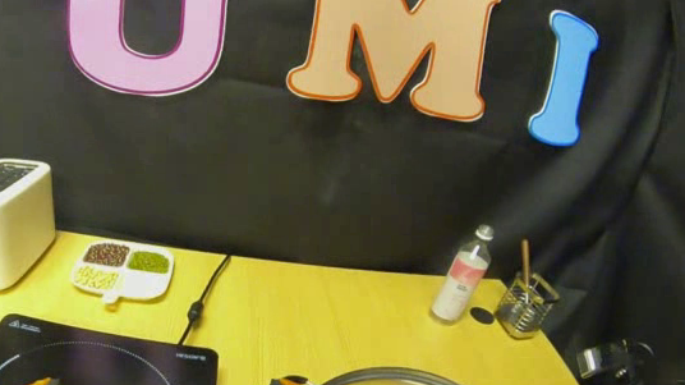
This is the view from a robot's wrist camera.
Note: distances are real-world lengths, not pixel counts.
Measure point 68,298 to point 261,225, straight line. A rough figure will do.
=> Approx. 0.35 metres
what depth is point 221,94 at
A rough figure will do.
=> Approx. 0.59 metres
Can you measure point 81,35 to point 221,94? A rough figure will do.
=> Approx. 0.25 metres
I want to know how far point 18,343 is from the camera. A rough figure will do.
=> Approx. 0.29 metres
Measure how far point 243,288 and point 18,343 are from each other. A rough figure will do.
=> Approx. 0.36 metres
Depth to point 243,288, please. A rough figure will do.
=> Approx. 0.62 metres
